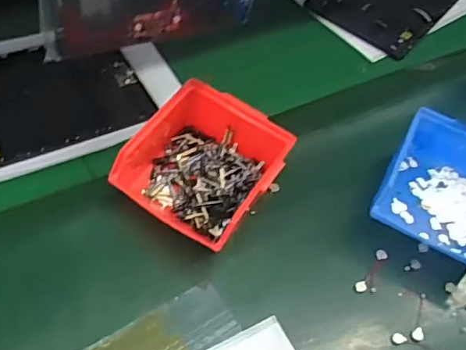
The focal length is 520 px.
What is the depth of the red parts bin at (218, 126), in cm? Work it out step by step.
Endpoints: (241, 100), (156, 219)
Actual size: about 14.0 cm
Apparent size = sqrt((241 - 156)^2 + (219 - 100)^2) = 146 px
Depth = focal length * actual size / apparent size = 520 * 14.0 / 146 = 49.9 cm
